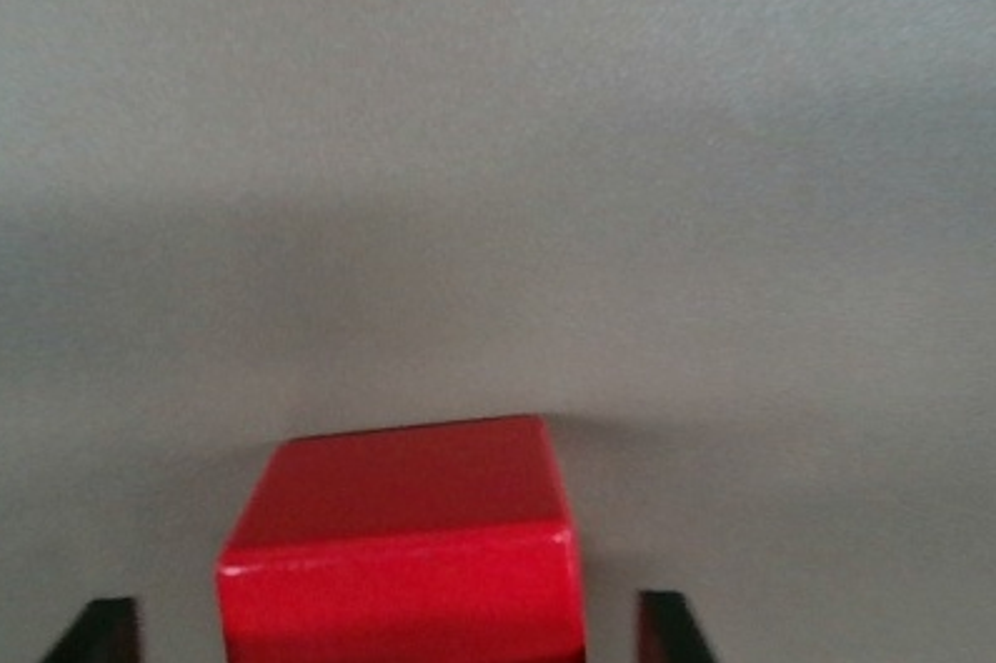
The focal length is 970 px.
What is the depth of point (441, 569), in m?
0.130
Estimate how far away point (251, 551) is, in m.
0.132
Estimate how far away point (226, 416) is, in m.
0.174
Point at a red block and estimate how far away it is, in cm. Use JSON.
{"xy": [409, 636], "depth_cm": 13.1}
